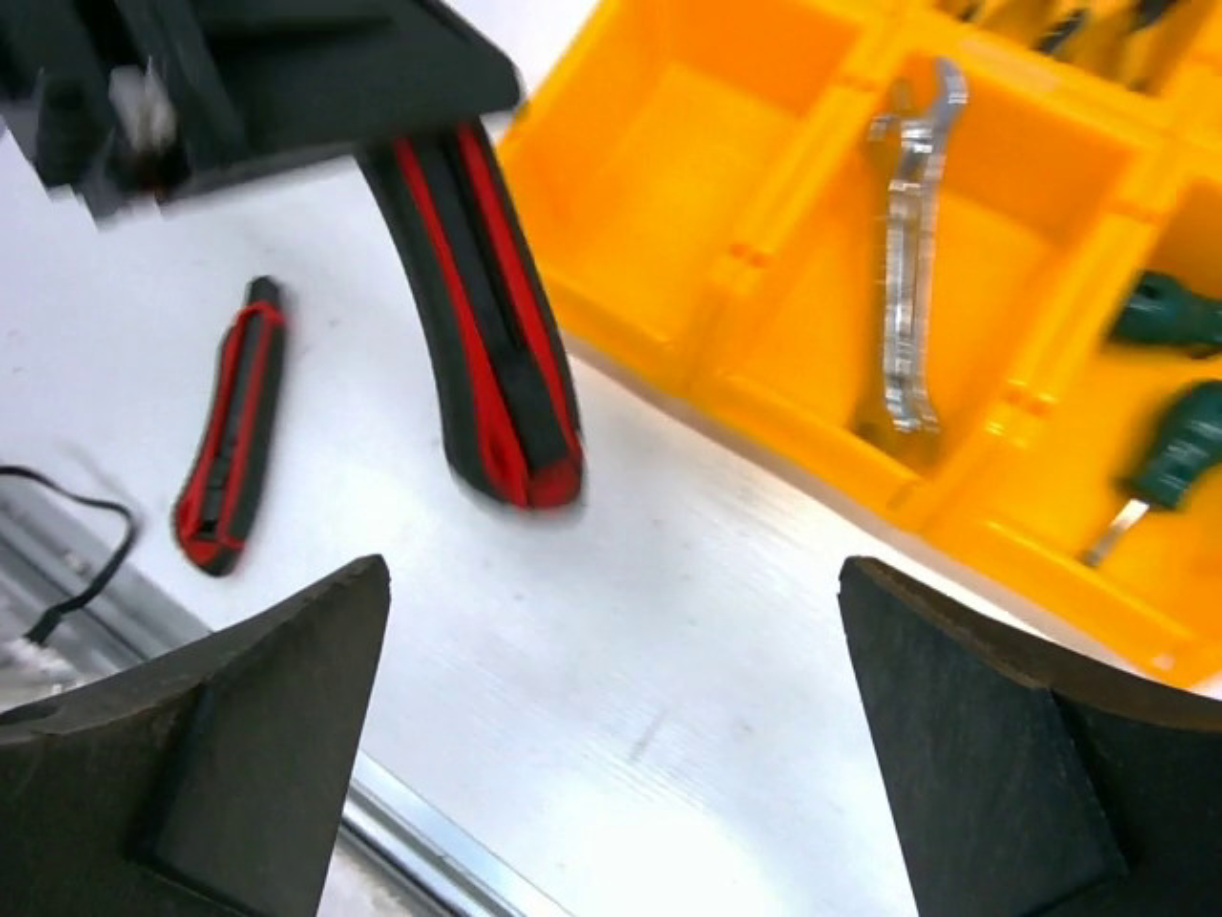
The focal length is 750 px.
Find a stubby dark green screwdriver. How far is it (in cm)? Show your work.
Pixel: (1165, 314)
Edges: (1165, 346), (1177, 282)
Size in the image = sqrt((1177 - 1165)^2 + (346 - 282)^2) = 65 px
True size: about 2.7 cm
Depth = focal length * true size / size in the image = 750 * 2.7 / 65 = 31.2 cm
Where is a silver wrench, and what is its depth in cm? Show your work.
Pixel: (913, 186)
Edges: (891, 418), (918, 117)
Size in the image = sqrt((918 - 891)^2 + (418 - 117)^2) = 302 px
True size: about 13.0 cm
Depth = focal length * true size / size in the image = 750 * 13.0 / 302 = 32.3 cm
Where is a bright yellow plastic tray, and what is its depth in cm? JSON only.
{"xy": [697, 182], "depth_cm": 39.3}
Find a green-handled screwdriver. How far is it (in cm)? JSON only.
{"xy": [1186, 447], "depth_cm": 31.7}
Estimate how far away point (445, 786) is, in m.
0.360
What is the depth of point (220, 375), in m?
0.395
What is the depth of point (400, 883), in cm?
35.3
